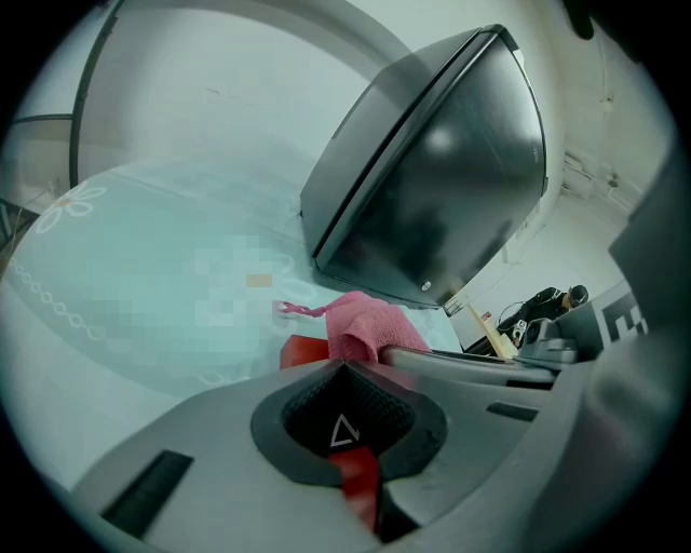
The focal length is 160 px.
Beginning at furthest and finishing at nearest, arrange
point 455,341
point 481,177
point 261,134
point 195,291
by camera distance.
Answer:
1. point 261,134
2. point 455,341
3. point 481,177
4. point 195,291

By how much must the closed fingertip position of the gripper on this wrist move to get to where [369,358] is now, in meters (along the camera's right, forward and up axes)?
(0.007, -0.016, 0.002)

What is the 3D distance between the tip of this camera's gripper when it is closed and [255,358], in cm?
8.6

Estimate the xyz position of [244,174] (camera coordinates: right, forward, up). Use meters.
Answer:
(-0.310, 0.405, 0.313)

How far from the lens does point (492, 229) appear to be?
24.4cm

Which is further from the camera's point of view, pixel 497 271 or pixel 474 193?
pixel 497 271

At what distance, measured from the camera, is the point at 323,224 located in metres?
0.22

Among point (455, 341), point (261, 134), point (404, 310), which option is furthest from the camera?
point (261, 134)

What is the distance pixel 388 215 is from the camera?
179 mm

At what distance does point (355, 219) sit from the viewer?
177 mm

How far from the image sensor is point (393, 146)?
139 mm

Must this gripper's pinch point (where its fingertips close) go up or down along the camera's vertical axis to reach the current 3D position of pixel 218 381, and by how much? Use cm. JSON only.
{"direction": "down", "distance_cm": 2.4}

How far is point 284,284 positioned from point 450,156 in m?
0.25

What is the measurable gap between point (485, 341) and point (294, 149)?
6.305ft

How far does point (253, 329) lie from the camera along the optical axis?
0.14m

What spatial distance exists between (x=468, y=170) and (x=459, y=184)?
0.02m

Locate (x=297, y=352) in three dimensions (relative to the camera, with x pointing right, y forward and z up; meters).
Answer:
(-0.035, 0.111, -0.057)

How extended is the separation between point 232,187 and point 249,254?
0.807ft

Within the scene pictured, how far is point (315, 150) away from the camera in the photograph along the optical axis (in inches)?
22.21

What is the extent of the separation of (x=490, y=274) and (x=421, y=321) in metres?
2.35

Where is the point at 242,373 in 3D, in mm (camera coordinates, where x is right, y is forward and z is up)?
(-80, 104, -76)

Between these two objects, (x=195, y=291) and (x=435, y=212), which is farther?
(x=435, y=212)

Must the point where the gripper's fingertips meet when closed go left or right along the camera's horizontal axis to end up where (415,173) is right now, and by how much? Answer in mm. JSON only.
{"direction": "right", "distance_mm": 67}

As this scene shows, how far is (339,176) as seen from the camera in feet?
0.73

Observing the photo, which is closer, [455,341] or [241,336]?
[241,336]

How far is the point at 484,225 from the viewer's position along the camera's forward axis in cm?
22.9

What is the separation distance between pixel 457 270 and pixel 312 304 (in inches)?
11.65
